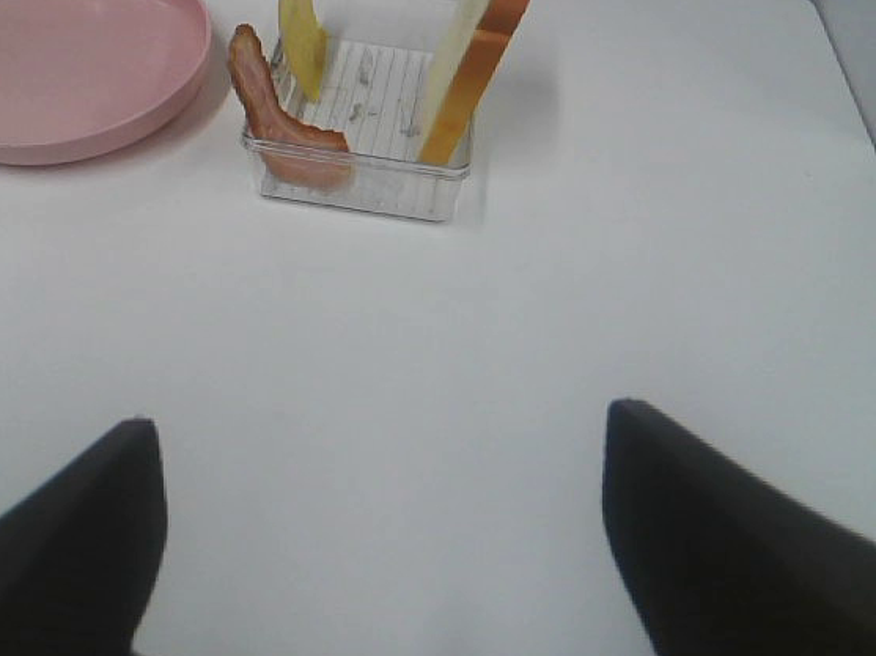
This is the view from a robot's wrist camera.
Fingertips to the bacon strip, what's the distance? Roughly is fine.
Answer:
0.36 m.
